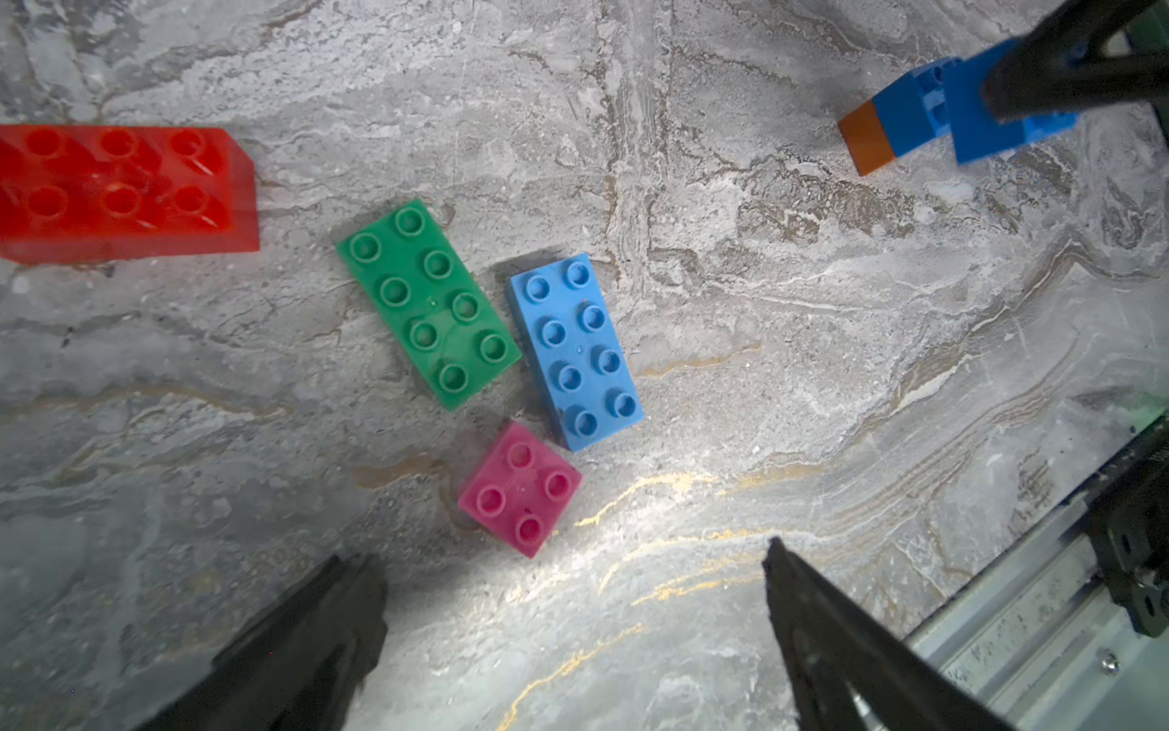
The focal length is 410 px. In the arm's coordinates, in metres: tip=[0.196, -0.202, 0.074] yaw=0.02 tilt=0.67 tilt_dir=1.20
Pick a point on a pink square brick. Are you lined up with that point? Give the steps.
Pink square brick: at (519, 490)
Going straight down, the gripper lands at: (540, 528)
Offset right in the picture ≈ -0.007 m
Offset up in the picture ≈ 0.011 m
Picture right, in the arm's axes = (cos(yaw), sin(yaw)) = (cos(0.02), sin(0.02)) = (1.000, 0.020)
Picture up, in the arm's axes = (-sin(yaw), cos(yaw)) = (-0.020, 1.000)
Move = offset right × picture right + offset up × picture up = -0.007 × (1.000, 0.020) + 0.011 × (-0.020, 1.000) = (-0.007, 0.011) m
New position = tip + move = (0.196, -0.202) + (-0.007, 0.011) = (0.189, -0.191) m
Distance to move = √((-0.007)² + 0.011²) = 0.013 m
Lined up (within 0.02 m)? 0.013 < 0.02, so yes
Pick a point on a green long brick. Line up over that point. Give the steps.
Green long brick: at (431, 304)
Going straight down, the gripper lands at: (540, 528)
Offset right in the picture ≈ -0.037 m
Offset up in the picture ≈ 0.069 m
Picture right, in the arm's axes = (cos(yaw), sin(yaw)) = (cos(0.02), sin(0.02)) = (1.000, 0.020)
Picture up, in the arm's axes = (-sin(yaw), cos(yaw)) = (-0.020, 1.000)
Move = offset right × picture right + offset up × picture up = -0.037 × (1.000, 0.020) + 0.069 × (-0.020, 1.000) = (-0.038, 0.068) m
New position = tip + move = (0.196, -0.202) + (-0.038, 0.068) = (0.158, -0.134) m
Distance to move = √((-0.038)² + 0.068²) = 0.078 m
Lined up before moving (within 0.02 m)? 0.078 ≥ 0.02, so no
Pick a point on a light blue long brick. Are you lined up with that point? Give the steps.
Light blue long brick: at (576, 350)
Going straight down, the gripper lands at: (540, 528)
Offset right in the picture ≈ 0.014 m
Offset up in the picture ≈ 0.057 m
Picture right, in the arm's axes = (cos(yaw), sin(yaw)) = (cos(0.02), sin(0.02)) = (1.000, 0.020)
Picture up, in the arm's axes = (-sin(yaw), cos(yaw)) = (-0.020, 1.000)
Move = offset right × picture right + offset up × picture up = 0.014 × (1.000, 0.020) + 0.057 × (-0.020, 1.000) = (0.013, 0.057) m
New position = tip + move = (0.196, -0.202) + (0.013, 0.057) = (0.209, -0.145) m
Distance to move = √(0.013² + 0.057²) = 0.058 m
Lined up (within 0.02 m)? 0.058 ≥ 0.02, so no
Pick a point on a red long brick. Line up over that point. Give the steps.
Red long brick: at (119, 189)
Going straight down, the gripper lands at: (540, 528)
Offset right in the picture ≈ -0.122 m
Offset up in the picture ≈ 0.094 m
Picture right, in the arm's axes = (cos(yaw), sin(yaw)) = (cos(0.02), sin(0.02)) = (1.000, 0.020)
Picture up, in the arm's axes = (-sin(yaw), cos(yaw)) = (-0.020, 1.000)
Move = offset right × picture right + offset up × picture up = -0.122 × (1.000, 0.020) + 0.094 × (-0.020, 1.000) = (-0.124, 0.092) m
New position = tip + move = (0.196, -0.202) + (-0.124, 0.092) = (0.072, -0.110) m
Distance to move = √((-0.124)² + 0.092²) = 0.154 m
Lined up before moving (within 0.02 m)? 0.154 ≥ 0.02, so no
